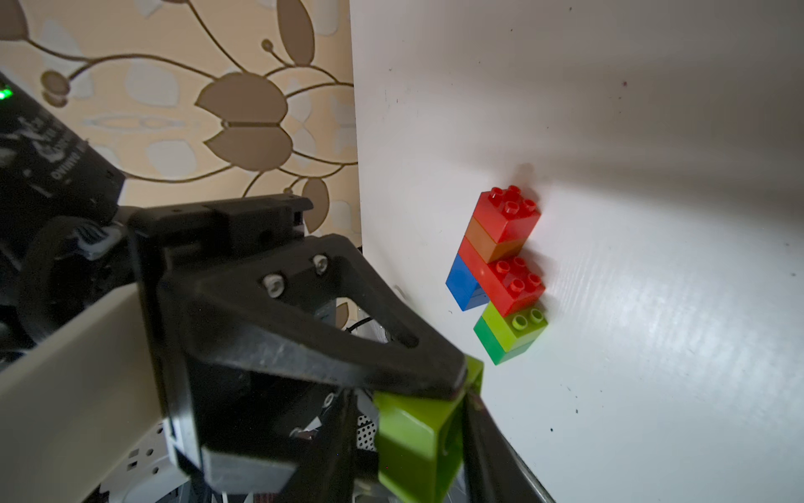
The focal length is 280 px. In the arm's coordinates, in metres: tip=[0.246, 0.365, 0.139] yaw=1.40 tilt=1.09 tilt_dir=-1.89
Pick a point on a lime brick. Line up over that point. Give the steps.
Lime brick: pixel (418, 439)
Spot straight below the gripper: (620, 312)
Offset right in the picture ≈ 0.013 m (measured parallel to the ground, though from here the point appears left of the landing spot)
Offset up in the picture ≈ 0.003 m
Picture right, in the arm's axes = (cos(yaw), sin(yaw)) = (cos(1.40), sin(1.40)) = (0.170, 0.985)
Picture up, in the arm's axes = (-sin(yaw), cos(yaw)) = (-0.985, 0.170)
Move = offset right × picture right + offset up × picture up = 0.013 × (0.170, 0.985) + 0.003 × (-0.985, 0.170) = (-0.001, 0.013) m
Target = tip + move = (0.246, 0.365) + (-0.001, 0.013) = (0.245, 0.378) m
Distance to move = √((-0.001)² + 0.013²) = 0.013 m
Lined up before the move (within 0.02 m)? 0.013 < 0.02, so yes
